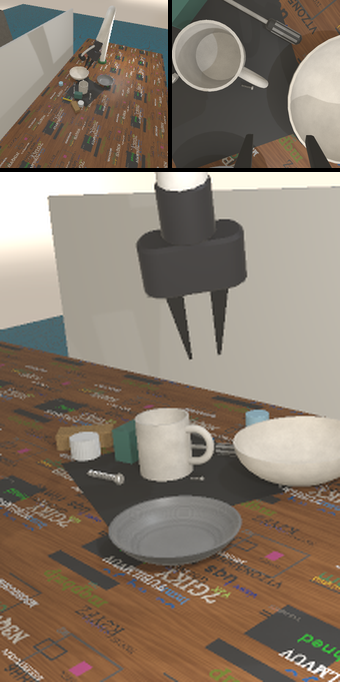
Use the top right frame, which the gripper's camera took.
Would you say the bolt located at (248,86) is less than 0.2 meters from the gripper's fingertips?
Yes

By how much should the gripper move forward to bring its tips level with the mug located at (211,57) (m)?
0.164 meters along the approach axis.

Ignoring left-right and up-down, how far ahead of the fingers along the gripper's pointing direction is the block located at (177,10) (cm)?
Roughly 14.1 centimeters.

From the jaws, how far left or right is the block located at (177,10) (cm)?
Roughly 10.8 centimeters to the left.

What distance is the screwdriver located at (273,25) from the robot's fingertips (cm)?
17.6 centimeters from the fingertips.

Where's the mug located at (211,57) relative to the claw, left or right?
For the mug located at (211,57), it's left.

